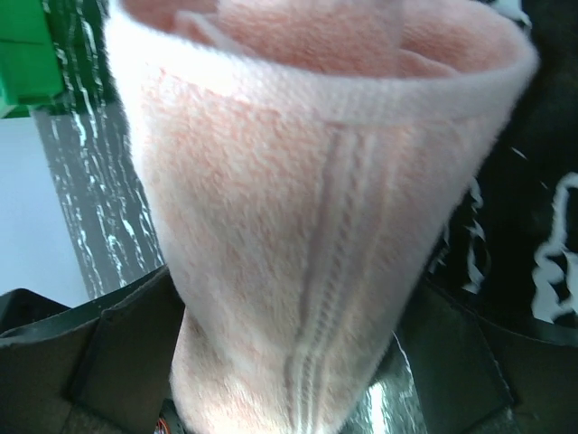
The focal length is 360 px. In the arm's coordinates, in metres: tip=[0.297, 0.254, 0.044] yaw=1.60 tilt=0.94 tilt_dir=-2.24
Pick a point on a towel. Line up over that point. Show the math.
Towel: pixel (312, 136)
Going straight down, the gripper lands at: (340, 245)
Offset right in the image ≈ 0.053 m (measured in the arm's xy plane; from this camera angle, the point appears left of the landing spot)
Offset up in the image ≈ 0.059 m
Image right, in the arm's axes = (cos(yaw), sin(yaw)) = (cos(1.60), sin(1.60)) = (-0.029, 1.000)
Image up, in the arm's axes = (-sin(yaw), cos(yaw)) = (-1.000, -0.029)
Move = offset right · image right + offset up · image up = 0.053 · (-0.029, 1.000) + 0.059 · (-1.000, -0.029) = (-0.061, 0.051) m
Goal = tip + move = (0.297, 0.254) + (-0.061, 0.051) = (0.236, 0.305) m
Length of the move = √((-0.061)² + 0.051²) = 0.080 m
Lined up before moving (within 0.02 m)? 0.080 ≥ 0.02, so no
